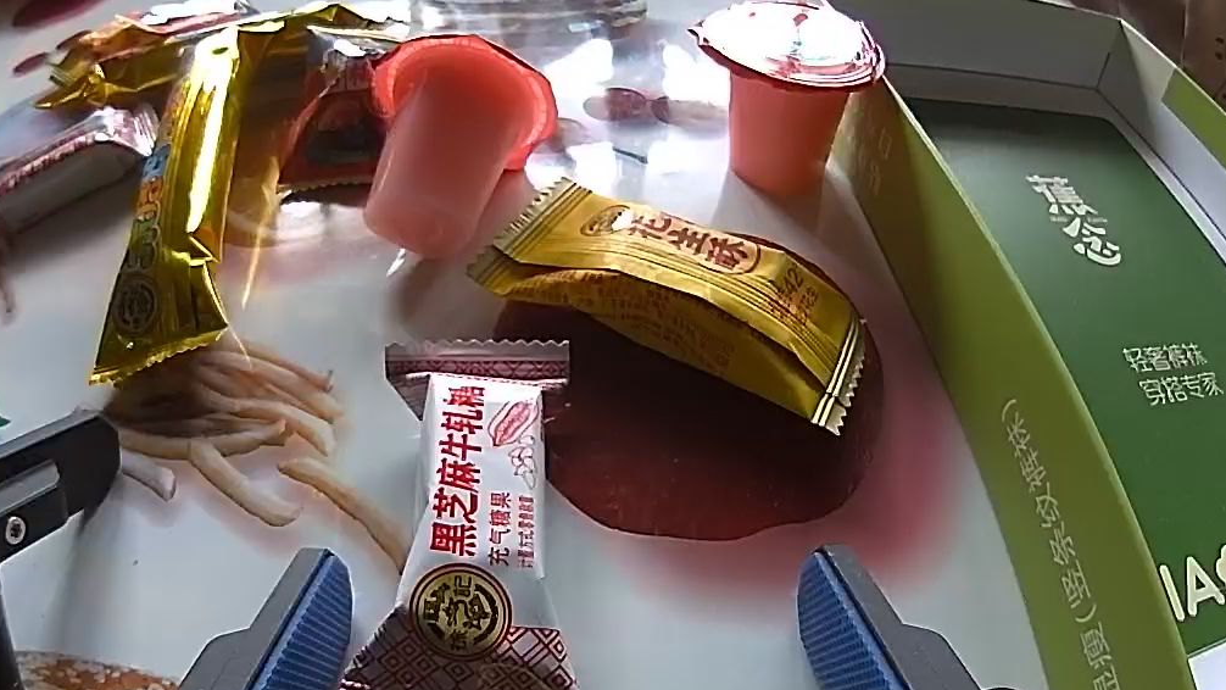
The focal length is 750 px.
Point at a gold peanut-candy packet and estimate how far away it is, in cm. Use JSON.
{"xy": [737, 310], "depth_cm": 13.8}
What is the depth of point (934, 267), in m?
0.149
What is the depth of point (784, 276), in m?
0.145
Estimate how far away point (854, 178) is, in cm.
18.9
